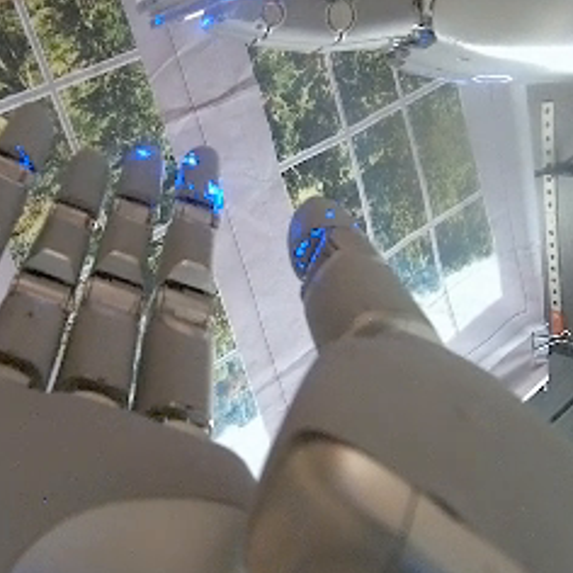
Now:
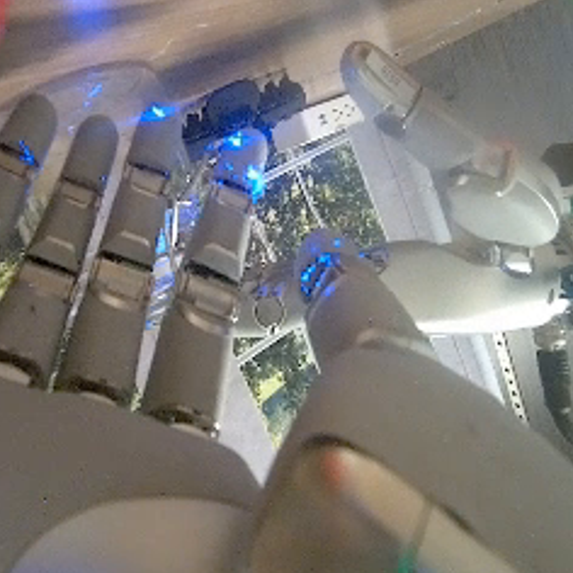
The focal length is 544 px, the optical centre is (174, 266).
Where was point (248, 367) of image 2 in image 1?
[290, 175]
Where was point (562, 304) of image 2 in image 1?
out of view
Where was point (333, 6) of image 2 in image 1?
out of view
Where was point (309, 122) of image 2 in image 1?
out of view
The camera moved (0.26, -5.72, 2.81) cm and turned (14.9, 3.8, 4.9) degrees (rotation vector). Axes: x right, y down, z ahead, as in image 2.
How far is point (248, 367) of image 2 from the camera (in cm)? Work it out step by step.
Same point in image 1: (290, 175)
Lens distortion: small, but non-square pixels can throw off triangulation
Depth by eye ≈ 75.4 cm
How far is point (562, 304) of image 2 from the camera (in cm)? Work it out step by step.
Same point in image 1: out of view, so can't triangulate
Depth by eye ≈ 25.9 cm
